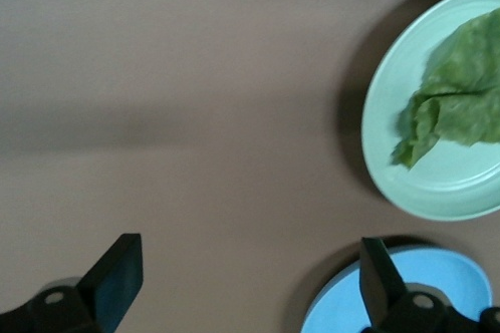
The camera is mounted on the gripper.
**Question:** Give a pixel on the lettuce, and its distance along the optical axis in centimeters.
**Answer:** (x=479, y=87), 30.6 cm

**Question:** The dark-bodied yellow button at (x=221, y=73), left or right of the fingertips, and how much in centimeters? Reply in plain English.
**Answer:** No dark-bodied yellow button in view, so I can't say.

